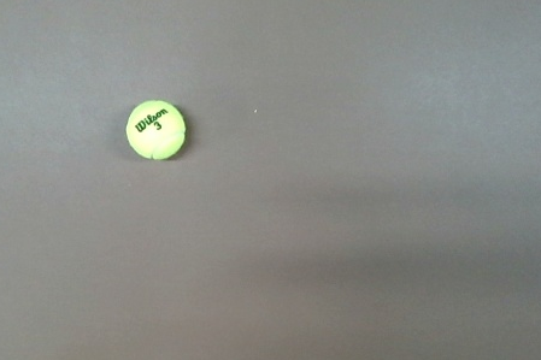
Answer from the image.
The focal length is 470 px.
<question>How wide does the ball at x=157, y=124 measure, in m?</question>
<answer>0.067</answer>
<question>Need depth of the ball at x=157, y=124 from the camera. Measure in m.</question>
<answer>0.525</answer>
